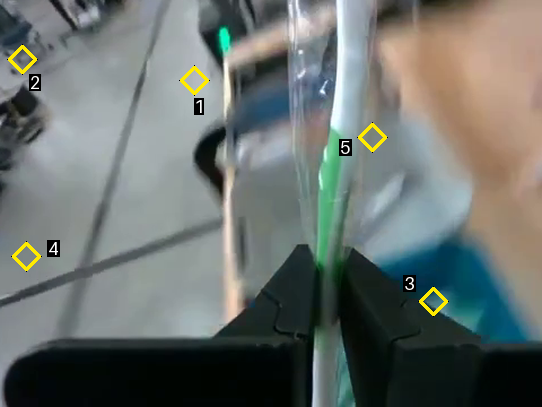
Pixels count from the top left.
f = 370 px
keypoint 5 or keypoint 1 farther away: keypoint 1
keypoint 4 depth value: 8 feet
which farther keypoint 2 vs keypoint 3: keypoint 2
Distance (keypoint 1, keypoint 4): 6 feet
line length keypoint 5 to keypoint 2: 20 feet
